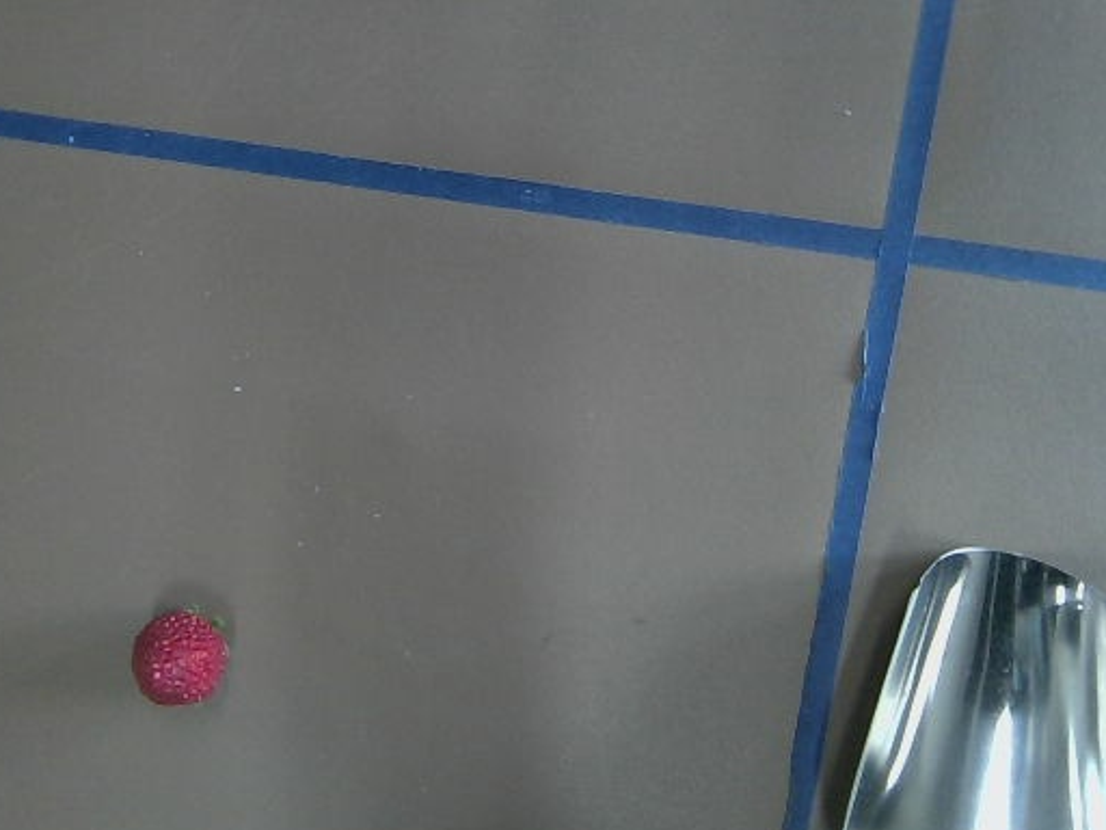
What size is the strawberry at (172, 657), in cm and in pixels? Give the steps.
True size ≈ 3.1 cm
Edges: (132, 657), (227, 657)
Size in the image = 227 - 132 = 95 px
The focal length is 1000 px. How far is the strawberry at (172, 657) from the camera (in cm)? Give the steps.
Distance = focal length * true size / size in the image = 1000 * 3.1 / 95 = 32.6 cm
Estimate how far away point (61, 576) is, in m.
0.361
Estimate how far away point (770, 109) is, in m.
0.330
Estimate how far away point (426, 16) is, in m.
0.340
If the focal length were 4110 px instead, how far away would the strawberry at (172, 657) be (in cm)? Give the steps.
Distance = focal length * true size / size in the image = 4110 * 3.1 / 95 = 134.1 cm
